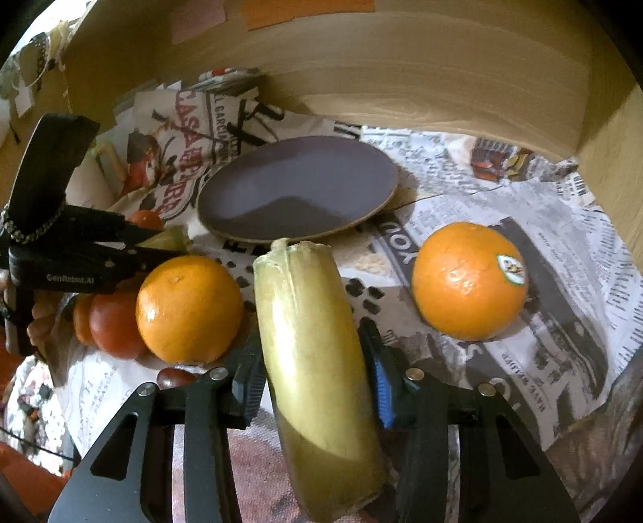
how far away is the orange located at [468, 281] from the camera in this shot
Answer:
93 millimetres
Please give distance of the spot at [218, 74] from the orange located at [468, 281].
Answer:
453 millimetres
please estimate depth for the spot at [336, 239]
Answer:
182 millimetres
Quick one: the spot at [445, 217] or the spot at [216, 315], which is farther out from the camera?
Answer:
the spot at [445, 217]
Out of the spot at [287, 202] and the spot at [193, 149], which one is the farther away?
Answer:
the spot at [193, 149]
